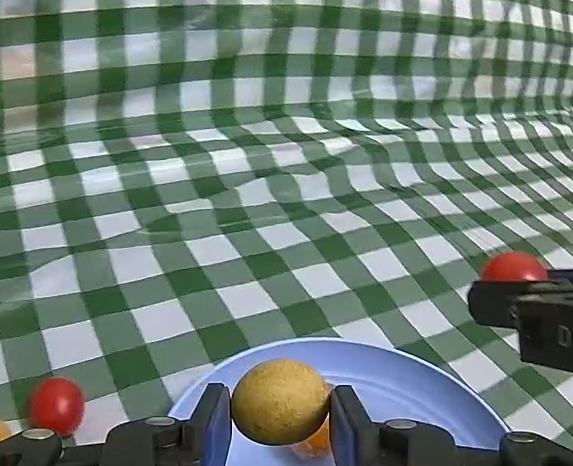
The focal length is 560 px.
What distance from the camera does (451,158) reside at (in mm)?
641

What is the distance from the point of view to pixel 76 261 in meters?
0.382

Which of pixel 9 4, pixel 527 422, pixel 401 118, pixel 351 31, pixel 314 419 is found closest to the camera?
pixel 314 419

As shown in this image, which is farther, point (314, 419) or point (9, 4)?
point (9, 4)

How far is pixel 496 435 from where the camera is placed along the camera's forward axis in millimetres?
292

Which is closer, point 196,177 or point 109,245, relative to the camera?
point 109,245

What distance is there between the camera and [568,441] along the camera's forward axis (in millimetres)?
318

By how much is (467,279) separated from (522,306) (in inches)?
12.40

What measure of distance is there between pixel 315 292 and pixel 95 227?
0.596ft

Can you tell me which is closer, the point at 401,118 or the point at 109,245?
the point at 109,245

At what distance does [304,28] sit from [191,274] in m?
0.346

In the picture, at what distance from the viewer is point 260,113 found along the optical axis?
624 mm

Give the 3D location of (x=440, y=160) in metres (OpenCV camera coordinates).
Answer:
(0.179, -0.085, 0.630)

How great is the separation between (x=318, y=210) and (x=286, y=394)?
36.1 centimetres

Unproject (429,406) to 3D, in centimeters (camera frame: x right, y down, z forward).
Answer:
(8.8, 10.5, 32.1)

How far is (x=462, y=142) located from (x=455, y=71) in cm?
13.0

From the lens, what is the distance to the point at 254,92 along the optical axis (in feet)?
2.016

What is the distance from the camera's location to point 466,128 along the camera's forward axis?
2.224ft

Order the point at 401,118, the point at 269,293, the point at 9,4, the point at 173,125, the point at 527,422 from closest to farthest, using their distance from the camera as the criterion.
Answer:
the point at 527,422, the point at 269,293, the point at 9,4, the point at 173,125, the point at 401,118

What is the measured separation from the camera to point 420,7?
0.665m

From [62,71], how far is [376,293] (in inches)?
14.01

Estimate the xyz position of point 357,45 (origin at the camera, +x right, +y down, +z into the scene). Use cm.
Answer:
(8.5, -22.8, 64.8)

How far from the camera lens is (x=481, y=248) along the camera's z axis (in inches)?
19.40
